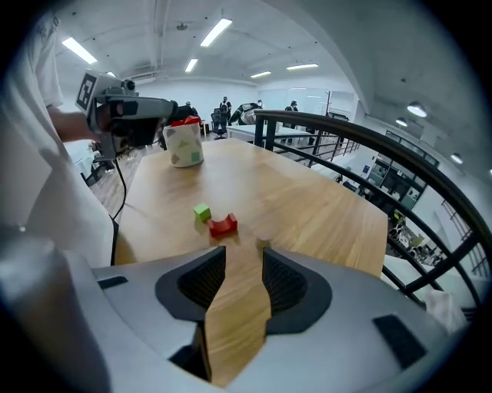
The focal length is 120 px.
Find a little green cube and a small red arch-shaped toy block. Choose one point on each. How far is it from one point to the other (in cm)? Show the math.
Little green cube: at (202, 213), depth ≈ 26.3 cm
Small red arch-shaped toy block: at (223, 225), depth ≈ 25.3 cm
Difference across the image ≈ 5.7 cm
Depth difference = 26.3 - 25.3 = 1.0 cm
Distance = √(difference across the image² + depth difference²) = √(5.7² + 1.0²) = 5.8 cm
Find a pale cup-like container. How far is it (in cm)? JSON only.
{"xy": [184, 145], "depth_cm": 46.8}
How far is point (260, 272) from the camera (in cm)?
18.4
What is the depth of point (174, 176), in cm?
45.4
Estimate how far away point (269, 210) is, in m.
0.311
